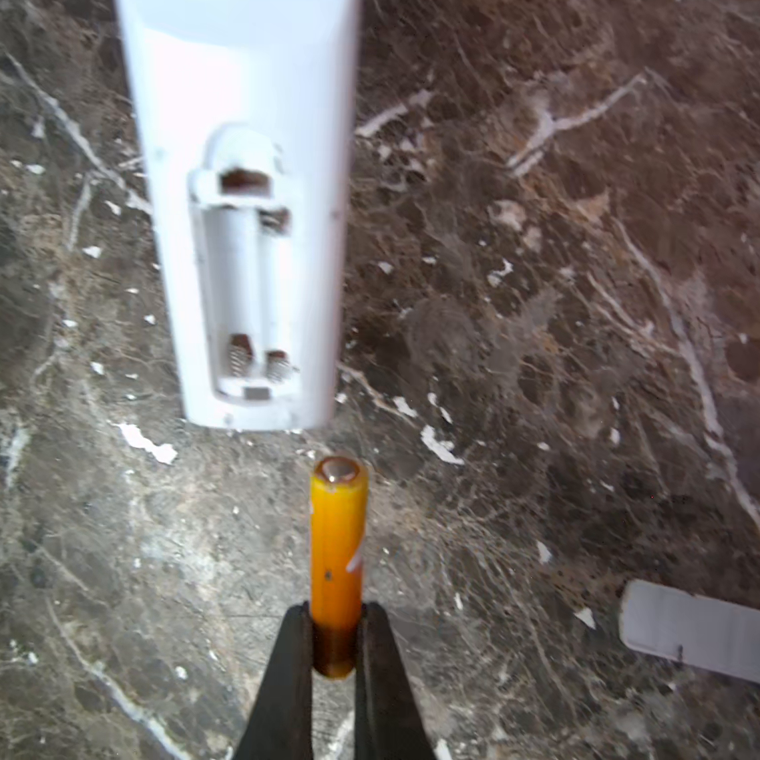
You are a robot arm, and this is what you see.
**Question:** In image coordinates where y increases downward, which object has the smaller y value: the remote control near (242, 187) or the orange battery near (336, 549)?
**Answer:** the remote control

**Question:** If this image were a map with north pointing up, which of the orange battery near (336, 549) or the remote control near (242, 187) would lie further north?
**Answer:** the remote control

